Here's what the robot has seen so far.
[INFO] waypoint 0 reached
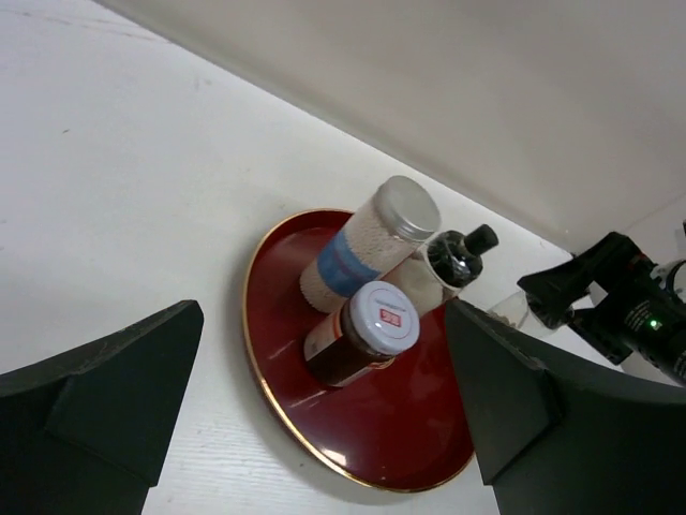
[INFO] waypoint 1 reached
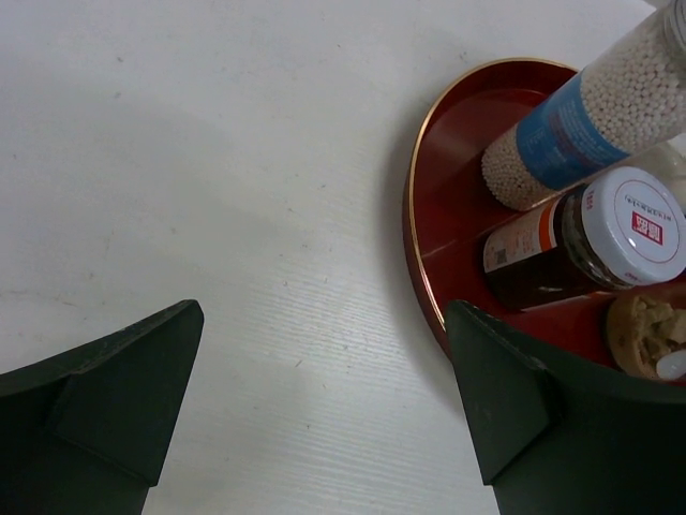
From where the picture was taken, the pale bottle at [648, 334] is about 29cm away.
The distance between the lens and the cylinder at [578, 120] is 23cm.
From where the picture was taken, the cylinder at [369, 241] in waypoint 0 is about 35cm away.
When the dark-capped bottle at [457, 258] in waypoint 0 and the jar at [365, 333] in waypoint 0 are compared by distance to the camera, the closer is the jar.
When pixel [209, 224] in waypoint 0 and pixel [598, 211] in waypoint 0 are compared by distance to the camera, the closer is pixel [209, 224] in waypoint 0.
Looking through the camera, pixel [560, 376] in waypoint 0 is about 8cm away.
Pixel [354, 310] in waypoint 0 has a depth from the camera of 32cm.
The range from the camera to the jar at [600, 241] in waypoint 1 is 20cm.
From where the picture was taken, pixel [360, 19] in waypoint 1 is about 32cm away.
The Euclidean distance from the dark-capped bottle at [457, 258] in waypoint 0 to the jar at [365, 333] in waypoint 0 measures 14cm.
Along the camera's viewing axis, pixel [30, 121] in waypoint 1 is 22cm out.
